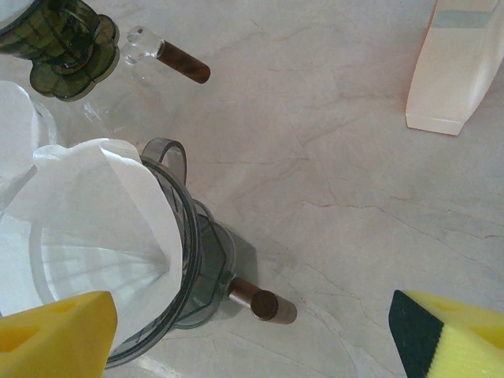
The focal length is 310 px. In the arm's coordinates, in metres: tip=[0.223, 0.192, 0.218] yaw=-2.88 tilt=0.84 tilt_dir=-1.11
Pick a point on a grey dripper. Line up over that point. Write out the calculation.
Grey dripper: pixel (207, 272)
Where the gripper would land: (301, 306)
Gap right in the image ≈ -0.056 m
Gap up in the image ≈ 0.022 m
Image right, in the arm's axes = (cos(yaw), sin(yaw)) = (cos(-2.88), sin(-2.88)) = (-0.966, -0.259)
Image up, in the arm's axes = (-sin(yaw), cos(yaw)) = (0.259, -0.966)
Move = gap right × image right + gap up × image up = -0.056 × (-0.966, -0.259) + 0.022 × (0.259, -0.966) = (0.060, -0.007) m
Target = tip + move = (0.223, 0.192) + (0.060, -0.007) = (0.283, 0.185) m
Length of the move = √(0.060² + (-0.007)²) = 0.060 m
Already lined up (within 0.02 m)? 0.060 ≥ 0.02, so no
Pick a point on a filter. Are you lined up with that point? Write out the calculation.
Filter: pixel (87, 237)
Where the gripper would land: (301, 306)
Gap right in the image ≈ -0.111 m
Gap up in the image ≈ 0.038 m
Image right, in the arm's axes = (cos(yaw), sin(yaw)) = (cos(-2.88), sin(-2.88)) = (-0.966, -0.259)
Image up, in the arm's axes = (-sin(yaw), cos(yaw)) = (0.259, -0.966)
Move = gap right × image right + gap up × image up = -0.111 × (-0.966, -0.259) + 0.038 × (0.259, -0.966) = (0.117, -0.008) m
Target = tip + move = (0.223, 0.192) + (0.117, -0.008) = (0.340, 0.184) m
Length of the move = √(0.117² + (-0.008)²) = 0.117 m
Lined up (within 0.02 m)? 0.117 ≥ 0.02, so no
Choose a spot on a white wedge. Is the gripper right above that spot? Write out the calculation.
White wedge: pixel (457, 66)
Where the gripper would land: (301, 306)
Gap right in the image ≈ 0.144 m
Gap up in the image ≈ 0.184 m
Image right, in the arm's axes = (cos(yaw), sin(yaw)) = (cos(-2.88), sin(-2.88)) = (-0.966, -0.259)
Image up, in the arm's axes = (-sin(yaw), cos(yaw)) = (0.259, -0.966)
Move = gap right × image right + gap up × image up = 0.144 × (-0.966, -0.259) + 0.184 × (0.259, -0.966) = (-0.091, -0.215) m
Target = tip + move = (0.223, 0.192) + (-0.091, -0.215) = (0.132, -0.023) m
Length of the move = √((-0.091)² + (-0.215)²) = 0.233 m
Lined up (within 0.02 m)? 0.233 ≥ 0.02, so no
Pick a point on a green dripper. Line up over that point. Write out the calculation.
Green dripper: pixel (67, 47)
Where the gripper would land: (301, 306)
Gap right in the image ≈ -0.165 m
Gap up in the image ≈ 0.196 m
Image right, in the arm's axes = (cos(yaw), sin(yaw)) = (cos(-2.88), sin(-2.88)) = (-0.966, -0.259)
Image up, in the arm's axes = (-sin(yaw), cos(yaw)) = (0.259, -0.966)
Move = gap right × image right + gap up × image up = -0.165 × (-0.966, -0.259) + 0.196 × (0.259, -0.966) = (0.210, -0.147) m
Target = tip + move = (0.223, 0.192) + (0.210, -0.147) = (0.433, 0.045) m
Length of the move = √(0.210² + (-0.147)²) = 0.256 m
Already lined up (within 0.02 m)? 0.256 ≥ 0.02, so no
